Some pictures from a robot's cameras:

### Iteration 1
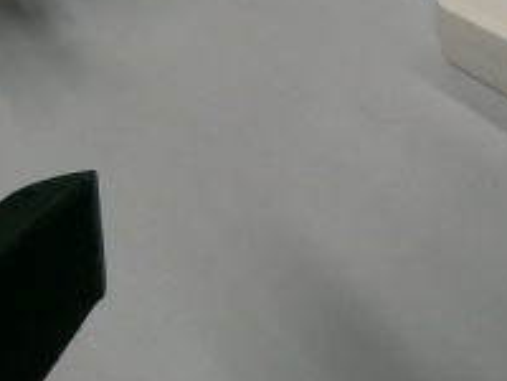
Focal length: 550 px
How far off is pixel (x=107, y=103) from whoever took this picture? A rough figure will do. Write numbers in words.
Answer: Two hundred sixty-six millimetres.

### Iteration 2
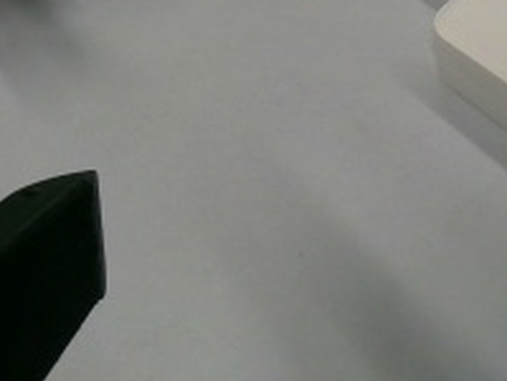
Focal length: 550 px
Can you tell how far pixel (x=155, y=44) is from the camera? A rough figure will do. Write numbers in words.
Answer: Two hundred eighty-six millimetres.
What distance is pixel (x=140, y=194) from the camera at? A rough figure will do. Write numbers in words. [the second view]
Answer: Two hundred thirty-nine millimetres.

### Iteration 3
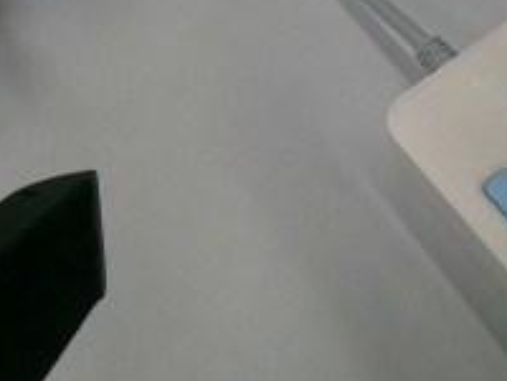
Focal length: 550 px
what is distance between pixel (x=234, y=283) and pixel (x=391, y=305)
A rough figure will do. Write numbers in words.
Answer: Fifty-eight millimetres.
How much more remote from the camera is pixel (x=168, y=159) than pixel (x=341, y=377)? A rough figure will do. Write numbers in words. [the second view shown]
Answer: Sixty-nine millimetres.
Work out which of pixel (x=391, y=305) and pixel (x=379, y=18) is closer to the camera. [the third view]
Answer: Pixel (x=391, y=305).

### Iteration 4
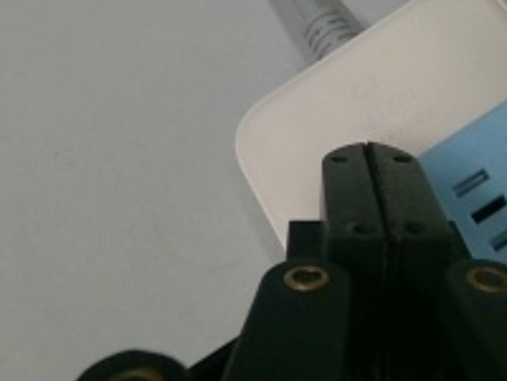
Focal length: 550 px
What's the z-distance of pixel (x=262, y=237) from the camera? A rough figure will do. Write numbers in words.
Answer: One hundred fifty-two millimetres.
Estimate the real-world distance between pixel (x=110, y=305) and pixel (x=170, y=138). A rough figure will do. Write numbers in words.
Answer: Fifty-one millimetres.
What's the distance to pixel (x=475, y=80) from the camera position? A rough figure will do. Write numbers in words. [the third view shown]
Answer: One hundred seventy-three millimetres.
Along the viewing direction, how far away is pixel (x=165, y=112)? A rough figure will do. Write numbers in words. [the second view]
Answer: Two hundred fifty-eight millimetres.
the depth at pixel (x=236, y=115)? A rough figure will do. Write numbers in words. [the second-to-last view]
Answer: Two hundred thirty-four millimetres.
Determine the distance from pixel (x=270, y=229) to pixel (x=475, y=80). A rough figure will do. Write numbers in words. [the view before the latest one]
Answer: Ninety-one millimetres.
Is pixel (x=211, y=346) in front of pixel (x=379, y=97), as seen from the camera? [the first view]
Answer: Yes.
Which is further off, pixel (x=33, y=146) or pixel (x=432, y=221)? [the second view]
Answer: Pixel (x=33, y=146).
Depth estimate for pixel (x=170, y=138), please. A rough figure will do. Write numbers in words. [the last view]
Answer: One hundred seventy-one millimetres.
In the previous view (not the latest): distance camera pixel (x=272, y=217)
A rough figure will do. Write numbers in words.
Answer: Two hundred eleven millimetres.
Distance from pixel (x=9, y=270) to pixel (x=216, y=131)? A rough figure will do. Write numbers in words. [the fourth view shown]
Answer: Seventy-nine millimetres.
